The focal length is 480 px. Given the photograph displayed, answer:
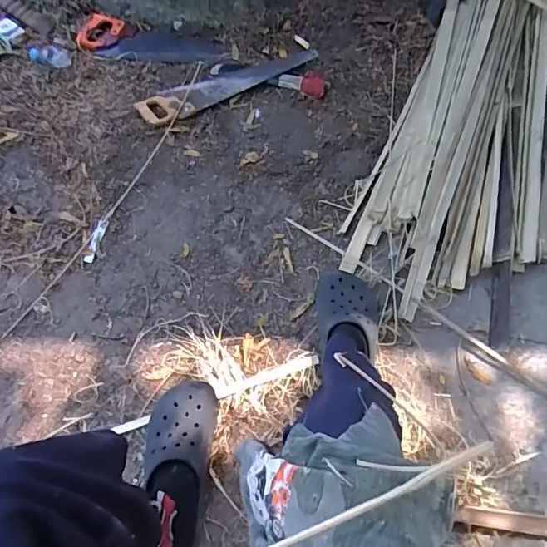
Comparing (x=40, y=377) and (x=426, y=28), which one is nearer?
(x=40, y=377)

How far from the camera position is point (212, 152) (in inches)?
50.37

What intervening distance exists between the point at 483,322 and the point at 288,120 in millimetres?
729

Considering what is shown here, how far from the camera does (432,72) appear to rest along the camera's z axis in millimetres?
1282

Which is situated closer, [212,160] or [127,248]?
[127,248]

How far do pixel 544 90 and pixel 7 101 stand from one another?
143.3cm

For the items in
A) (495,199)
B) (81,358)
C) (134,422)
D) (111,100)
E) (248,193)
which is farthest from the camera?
(111,100)

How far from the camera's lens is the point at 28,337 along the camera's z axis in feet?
3.359

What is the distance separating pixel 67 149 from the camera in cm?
128.6

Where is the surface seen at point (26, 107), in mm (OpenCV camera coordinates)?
(-682, -458, 1337)

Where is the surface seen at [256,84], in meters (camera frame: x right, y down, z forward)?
(-0.048, -0.537, 1.377)

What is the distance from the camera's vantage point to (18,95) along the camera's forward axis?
4.430 ft

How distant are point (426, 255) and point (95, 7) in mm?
1281

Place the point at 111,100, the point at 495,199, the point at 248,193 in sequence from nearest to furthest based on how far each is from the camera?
the point at 495,199
the point at 248,193
the point at 111,100

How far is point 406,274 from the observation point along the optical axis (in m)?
1.023

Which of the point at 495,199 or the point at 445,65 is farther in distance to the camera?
the point at 445,65

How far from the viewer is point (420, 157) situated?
1157 mm

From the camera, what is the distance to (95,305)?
1.059 m

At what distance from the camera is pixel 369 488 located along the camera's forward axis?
1.156 ft

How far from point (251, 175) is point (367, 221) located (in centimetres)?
32.4

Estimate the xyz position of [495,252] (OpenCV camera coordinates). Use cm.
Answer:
(47.1, -4.5, 102.7)

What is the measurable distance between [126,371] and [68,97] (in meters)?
0.852

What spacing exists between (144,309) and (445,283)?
0.651 metres
